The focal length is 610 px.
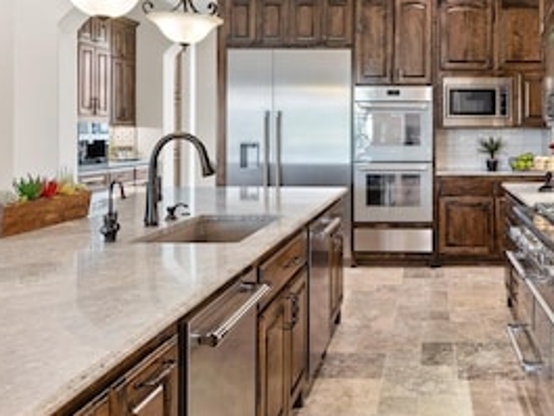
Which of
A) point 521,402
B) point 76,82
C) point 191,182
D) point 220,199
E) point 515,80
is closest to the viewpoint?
point 521,402

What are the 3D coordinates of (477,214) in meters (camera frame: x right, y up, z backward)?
(1.90, -0.07, -5.63)

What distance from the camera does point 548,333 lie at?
237cm

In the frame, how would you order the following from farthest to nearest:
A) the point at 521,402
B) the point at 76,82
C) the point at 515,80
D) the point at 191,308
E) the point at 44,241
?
the point at 76,82 → the point at 515,80 → the point at 521,402 → the point at 44,241 → the point at 191,308

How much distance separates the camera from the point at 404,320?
4307 mm

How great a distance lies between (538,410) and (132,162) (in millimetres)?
7101

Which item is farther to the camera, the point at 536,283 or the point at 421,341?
the point at 421,341

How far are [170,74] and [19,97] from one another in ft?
10.1

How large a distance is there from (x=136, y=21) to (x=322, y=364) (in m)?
6.62

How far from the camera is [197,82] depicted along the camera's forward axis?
6.09 meters

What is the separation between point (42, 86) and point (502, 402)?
520 centimetres

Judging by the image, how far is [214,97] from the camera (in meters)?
6.06

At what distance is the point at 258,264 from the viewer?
7.20 feet

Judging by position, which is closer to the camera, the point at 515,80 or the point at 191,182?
the point at 515,80

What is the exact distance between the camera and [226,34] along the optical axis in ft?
19.3

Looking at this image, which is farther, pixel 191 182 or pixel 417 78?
pixel 191 182

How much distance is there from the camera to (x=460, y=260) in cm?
574

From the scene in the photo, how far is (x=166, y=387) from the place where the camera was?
5.03 feet

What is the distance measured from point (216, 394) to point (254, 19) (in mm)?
4594

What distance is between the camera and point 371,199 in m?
5.80

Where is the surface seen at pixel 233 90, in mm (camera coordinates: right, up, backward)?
(-386, 1113, -5934)

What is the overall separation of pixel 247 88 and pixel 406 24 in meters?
1.62

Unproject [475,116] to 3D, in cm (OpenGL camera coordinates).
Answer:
(191, 88, -565)
